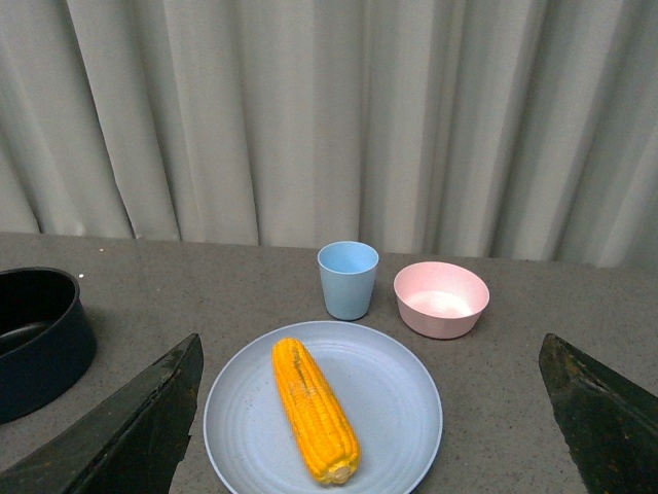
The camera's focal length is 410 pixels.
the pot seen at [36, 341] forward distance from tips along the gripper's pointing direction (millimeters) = 221
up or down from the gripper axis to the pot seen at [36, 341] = down
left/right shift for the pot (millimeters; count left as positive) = 294
